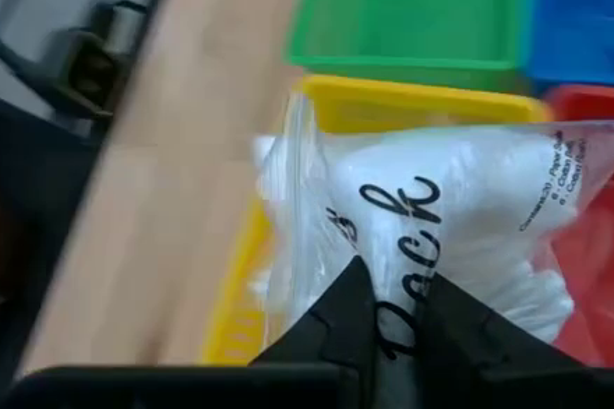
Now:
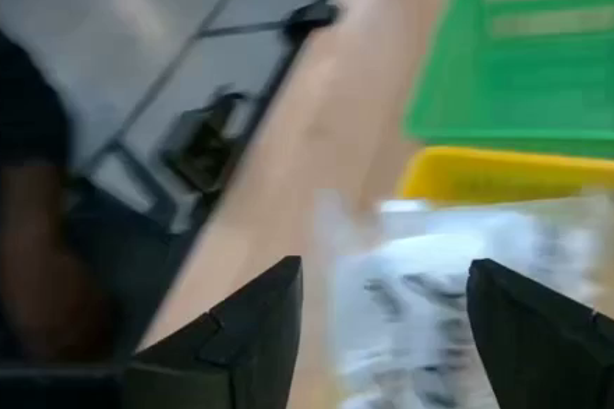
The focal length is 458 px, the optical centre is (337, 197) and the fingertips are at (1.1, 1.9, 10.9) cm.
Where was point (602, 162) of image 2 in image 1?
[458, 92]
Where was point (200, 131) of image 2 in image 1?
[81, 50]
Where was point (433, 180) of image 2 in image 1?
[316, 107]
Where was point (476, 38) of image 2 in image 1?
out of view
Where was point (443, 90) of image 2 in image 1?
[324, 10]
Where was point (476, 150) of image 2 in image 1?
[352, 79]
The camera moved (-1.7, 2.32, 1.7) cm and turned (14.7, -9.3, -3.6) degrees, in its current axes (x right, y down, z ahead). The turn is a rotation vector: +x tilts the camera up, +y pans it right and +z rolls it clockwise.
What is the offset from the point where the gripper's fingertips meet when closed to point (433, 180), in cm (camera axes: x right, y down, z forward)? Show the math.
In image 1: (316, 107)
Lens distortion: small
Corrected for the turn = (316, 107) rotated by (-14.7, 9.3, 3.6) degrees = (393, 227)
Disparity in y = 227 − 180 = 47 px
Pixels from centre = 227 − 197 = 30 px
Depth = (focal length × move down − pixels from centre × move ahead) / disparity = (458 × 2.32 − 30 × 1.7) / 47 = (1062.56 − 51) / 47 = 1011.56 / 47 = 21.5 cm
Right of the camera = (x − centre x) × depth / focal length = (433 − 337) × 21.5 / 458 = 4.5 cm
Down from the camera = (y − centre y) × depth / focal length = (180 − 197) × 21.5 / 458 = -0.8 cm
From the fingertips = (right, down, depth) − fingertips = (4.5, -0.8, 21.5) − (1.1, 1.9, 10.9) = (3.4, -2.7, 10.6) cm
Between the fingers? no
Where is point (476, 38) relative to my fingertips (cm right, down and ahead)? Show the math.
In image 1: out of view, so can't triangulate
Depth ≈ 30.4 cm
Right of the camera ≈ 9.3 cm
Down from the camera ≈ -10.7 cm
From the fingertips = (right, down, depth) − fingertips = (9.3, -10.7, 30.4) − (1.1, 1.9, 10.9) = (8.2, -12.6, 19.5) cm
Between the fingers? no
